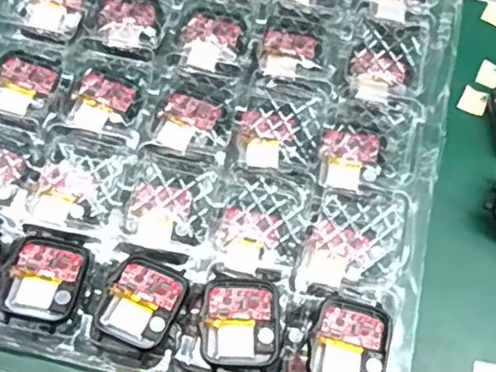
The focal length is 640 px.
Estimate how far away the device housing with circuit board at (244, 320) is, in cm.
31.4
